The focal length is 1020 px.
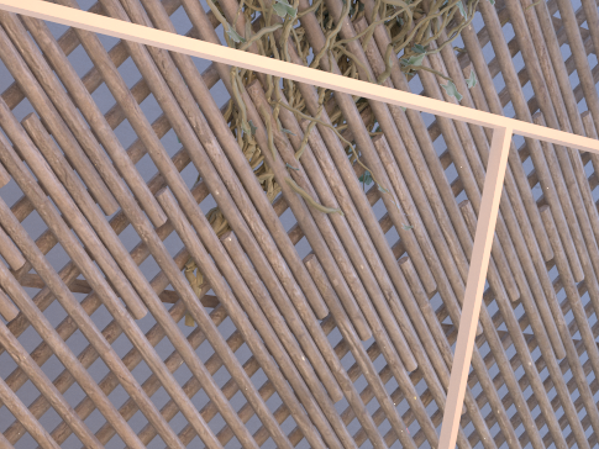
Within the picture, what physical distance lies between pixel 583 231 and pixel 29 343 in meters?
1.86

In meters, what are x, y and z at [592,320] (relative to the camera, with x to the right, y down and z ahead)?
(1.36, 0.41, 5.09)

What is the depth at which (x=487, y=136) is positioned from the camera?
3044 mm

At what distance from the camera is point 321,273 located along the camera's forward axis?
272 cm

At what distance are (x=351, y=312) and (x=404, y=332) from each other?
0.19 metres

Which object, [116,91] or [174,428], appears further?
[174,428]

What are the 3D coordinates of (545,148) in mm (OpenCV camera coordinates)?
(660, -176, 3167)

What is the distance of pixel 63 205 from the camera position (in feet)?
7.63

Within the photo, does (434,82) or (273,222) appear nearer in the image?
(273,222)

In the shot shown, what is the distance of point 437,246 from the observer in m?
2.95

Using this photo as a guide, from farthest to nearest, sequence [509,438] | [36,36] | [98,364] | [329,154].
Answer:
1. [98,364]
2. [509,438]
3. [329,154]
4. [36,36]

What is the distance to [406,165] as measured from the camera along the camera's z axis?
2872mm

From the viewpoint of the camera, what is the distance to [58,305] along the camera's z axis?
3.82 m

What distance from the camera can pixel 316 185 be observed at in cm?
272

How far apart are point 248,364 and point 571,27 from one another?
1.24 meters

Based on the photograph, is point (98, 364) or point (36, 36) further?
point (98, 364)

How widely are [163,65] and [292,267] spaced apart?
1.69ft

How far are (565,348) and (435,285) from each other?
1.95ft

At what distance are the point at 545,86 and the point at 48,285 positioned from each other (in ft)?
4.90

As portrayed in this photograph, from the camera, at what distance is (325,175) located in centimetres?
274

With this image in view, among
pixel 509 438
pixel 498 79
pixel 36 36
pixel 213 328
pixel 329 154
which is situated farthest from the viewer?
pixel 498 79

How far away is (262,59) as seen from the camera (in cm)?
95

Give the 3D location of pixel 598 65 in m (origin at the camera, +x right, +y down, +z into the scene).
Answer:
(0.82, -0.39, 3.37)
